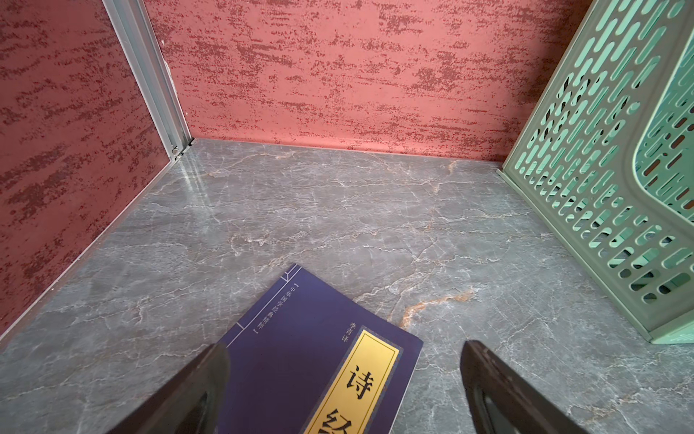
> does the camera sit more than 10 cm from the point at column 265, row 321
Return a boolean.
true
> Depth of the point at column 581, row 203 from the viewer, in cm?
roughly 27.6 cm
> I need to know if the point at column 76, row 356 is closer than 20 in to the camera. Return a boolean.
true
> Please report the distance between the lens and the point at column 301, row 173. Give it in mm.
roughly 359 mm
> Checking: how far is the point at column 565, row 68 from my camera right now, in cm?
roughly 29.8 cm
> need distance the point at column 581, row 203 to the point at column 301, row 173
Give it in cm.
roughly 34.6 cm
